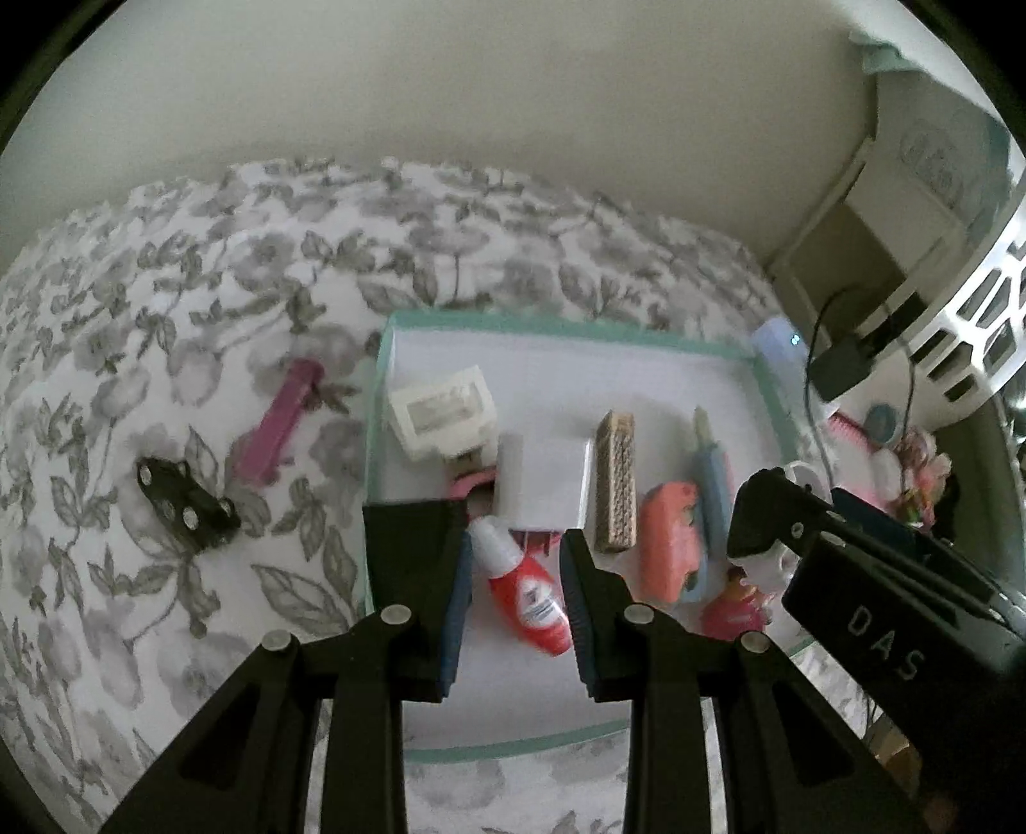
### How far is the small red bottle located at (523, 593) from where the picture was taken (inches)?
6.5 in

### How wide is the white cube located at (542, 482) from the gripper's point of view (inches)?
1.7 in

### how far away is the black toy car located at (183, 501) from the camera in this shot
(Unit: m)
0.144 m

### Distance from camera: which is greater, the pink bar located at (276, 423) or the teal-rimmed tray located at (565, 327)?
the teal-rimmed tray

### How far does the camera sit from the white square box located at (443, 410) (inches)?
7.8 in

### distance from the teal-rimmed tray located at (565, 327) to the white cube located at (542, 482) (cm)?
11.8 cm

